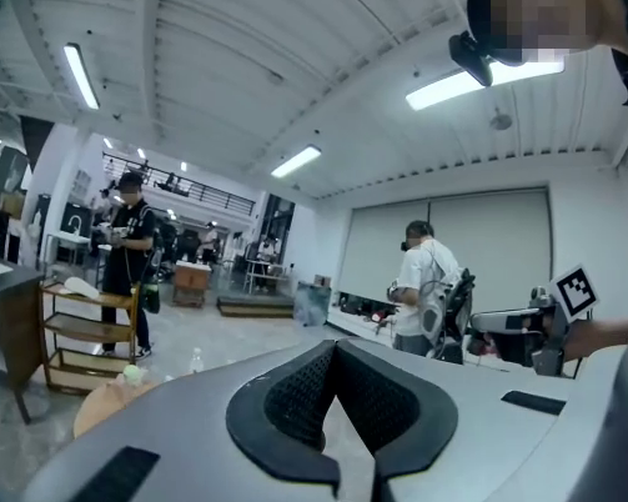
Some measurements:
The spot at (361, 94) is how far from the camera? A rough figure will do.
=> 148 centimetres, roughly.
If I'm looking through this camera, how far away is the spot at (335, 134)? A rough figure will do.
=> Somewhere near 221 centimetres.
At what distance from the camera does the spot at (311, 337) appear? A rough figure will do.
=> Depth: 289 centimetres.
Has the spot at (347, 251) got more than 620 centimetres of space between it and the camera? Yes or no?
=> no
